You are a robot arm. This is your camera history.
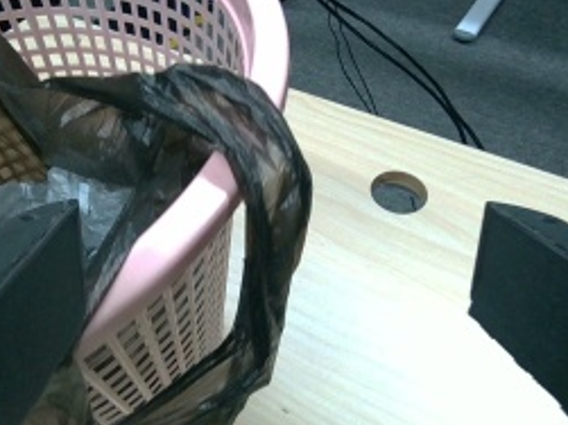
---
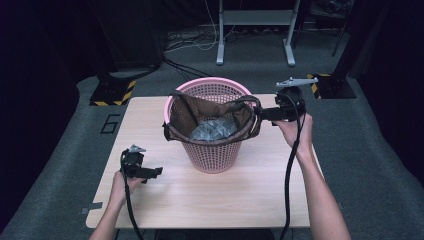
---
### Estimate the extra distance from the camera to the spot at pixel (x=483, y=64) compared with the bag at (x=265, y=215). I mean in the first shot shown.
144.7 cm.

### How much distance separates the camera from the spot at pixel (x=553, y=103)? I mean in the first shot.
146.5 cm.

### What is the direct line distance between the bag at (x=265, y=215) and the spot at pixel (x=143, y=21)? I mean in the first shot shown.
18.4 cm.

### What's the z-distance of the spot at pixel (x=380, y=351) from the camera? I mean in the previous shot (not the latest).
36.4 cm.

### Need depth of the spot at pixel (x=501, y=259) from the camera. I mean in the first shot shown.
9.4 cm.

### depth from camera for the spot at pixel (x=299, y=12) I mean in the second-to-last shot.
175.1 cm.

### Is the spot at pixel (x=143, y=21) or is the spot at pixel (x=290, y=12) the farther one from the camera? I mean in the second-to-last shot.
The spot at pixel (x=290, y=12).

